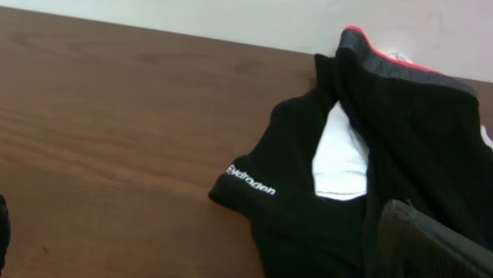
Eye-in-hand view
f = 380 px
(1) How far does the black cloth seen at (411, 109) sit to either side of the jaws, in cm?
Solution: 23.2 cm to the right
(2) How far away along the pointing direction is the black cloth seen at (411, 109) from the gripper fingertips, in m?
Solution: 0.286 m
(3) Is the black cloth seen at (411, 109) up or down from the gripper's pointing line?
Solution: down
